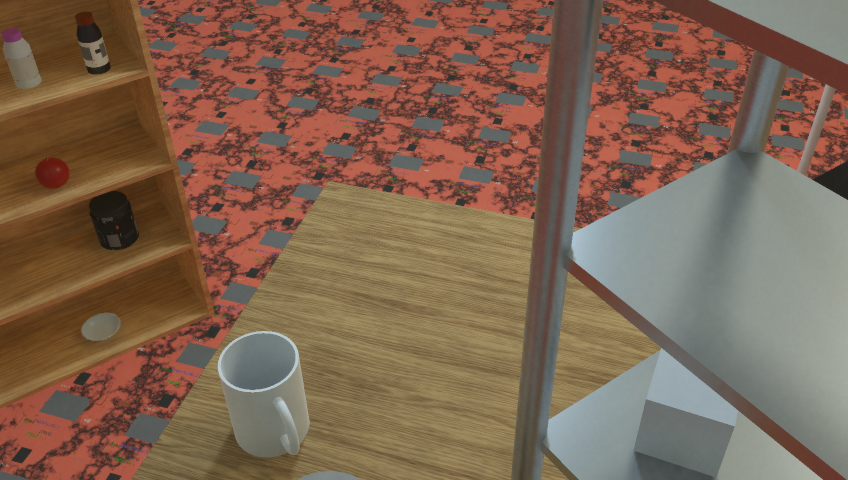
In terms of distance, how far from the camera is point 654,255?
0.437 meters

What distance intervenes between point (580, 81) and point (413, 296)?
0.747 m

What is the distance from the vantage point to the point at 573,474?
52.4 centimetres

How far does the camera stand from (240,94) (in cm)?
280.3

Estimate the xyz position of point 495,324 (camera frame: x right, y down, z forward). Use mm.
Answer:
(88, 104, 1063)

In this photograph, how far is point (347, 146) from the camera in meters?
2.573

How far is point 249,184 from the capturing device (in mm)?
2439

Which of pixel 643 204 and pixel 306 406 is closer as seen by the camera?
pixel 643 204

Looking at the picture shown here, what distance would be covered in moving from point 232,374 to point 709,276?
0.612m

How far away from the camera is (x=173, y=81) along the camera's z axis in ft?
9.417

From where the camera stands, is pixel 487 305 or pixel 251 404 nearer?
pixel 251 404

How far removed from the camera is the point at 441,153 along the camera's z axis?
254.0 centimetres

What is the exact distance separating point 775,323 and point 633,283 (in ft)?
0.218

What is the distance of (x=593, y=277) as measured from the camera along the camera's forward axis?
1.398ft

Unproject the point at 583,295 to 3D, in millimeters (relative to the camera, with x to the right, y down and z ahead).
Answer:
(202, 70, 1099)

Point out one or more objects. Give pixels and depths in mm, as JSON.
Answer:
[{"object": "cube", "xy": [684, 419], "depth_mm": 501}]

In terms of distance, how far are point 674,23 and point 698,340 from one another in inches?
116.65

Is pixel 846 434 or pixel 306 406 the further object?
pixel 306 406
